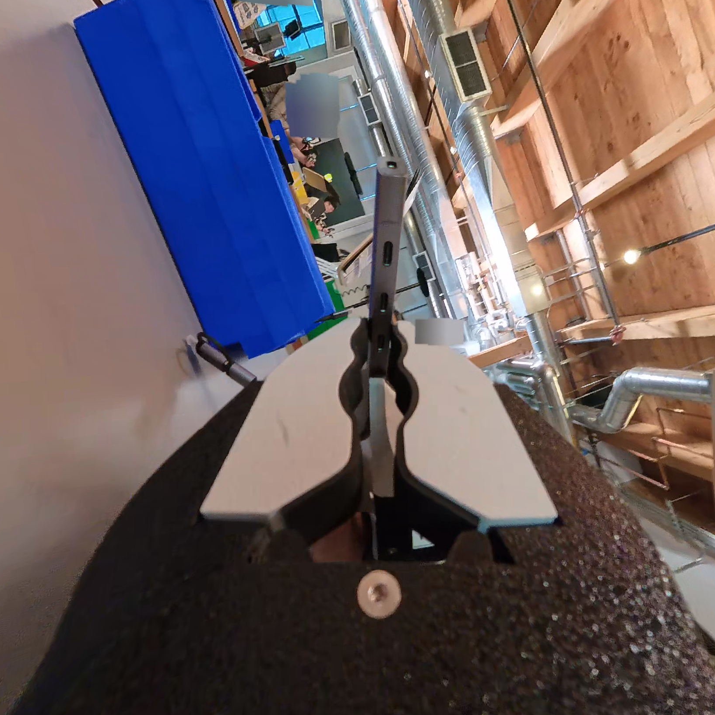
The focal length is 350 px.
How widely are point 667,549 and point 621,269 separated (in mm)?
2550

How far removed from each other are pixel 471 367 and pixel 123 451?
164mm

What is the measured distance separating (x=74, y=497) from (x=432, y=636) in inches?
5.91

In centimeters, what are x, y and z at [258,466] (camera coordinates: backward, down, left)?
(-7.3, 2.2, 1.9)

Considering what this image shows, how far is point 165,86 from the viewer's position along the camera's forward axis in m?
0.277

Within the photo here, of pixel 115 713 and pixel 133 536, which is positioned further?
pixel 133 536

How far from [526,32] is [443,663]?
4926 mm

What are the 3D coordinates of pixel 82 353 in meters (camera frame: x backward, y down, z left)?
(-0.170, -0.002, 0.124)

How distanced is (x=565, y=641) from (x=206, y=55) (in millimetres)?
375

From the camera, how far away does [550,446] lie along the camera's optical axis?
0.242 ft

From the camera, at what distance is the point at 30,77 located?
0.676 ft

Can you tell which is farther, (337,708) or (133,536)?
(133,536)

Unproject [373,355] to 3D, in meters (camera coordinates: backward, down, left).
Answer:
(-0.137, -0.001, -0.007)

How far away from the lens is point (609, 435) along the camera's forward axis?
3648 mm

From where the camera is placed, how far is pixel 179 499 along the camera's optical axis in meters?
0.068

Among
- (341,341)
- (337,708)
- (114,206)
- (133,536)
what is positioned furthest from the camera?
(114,206)

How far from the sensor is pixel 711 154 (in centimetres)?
218.2

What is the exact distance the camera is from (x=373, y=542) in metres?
0.199

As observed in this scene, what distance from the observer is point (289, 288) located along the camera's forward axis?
0.964 ft

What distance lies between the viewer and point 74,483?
14.3cm

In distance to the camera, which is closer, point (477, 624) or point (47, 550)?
point (477, 624)

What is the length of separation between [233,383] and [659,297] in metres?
3.910

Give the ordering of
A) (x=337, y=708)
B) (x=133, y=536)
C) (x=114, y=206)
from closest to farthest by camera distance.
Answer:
(x=337, y=708)
(x=133, y=536)
(x=114, y=206)
